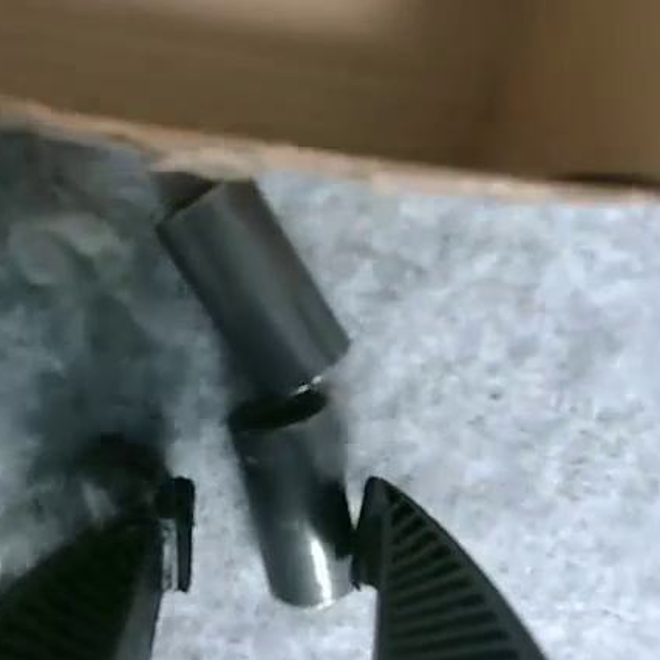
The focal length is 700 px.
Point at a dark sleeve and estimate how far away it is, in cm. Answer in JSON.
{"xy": [289, 517], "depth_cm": 12.0}
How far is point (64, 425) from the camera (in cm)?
12.7
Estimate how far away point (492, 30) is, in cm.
11.1
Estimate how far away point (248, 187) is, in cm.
10.7
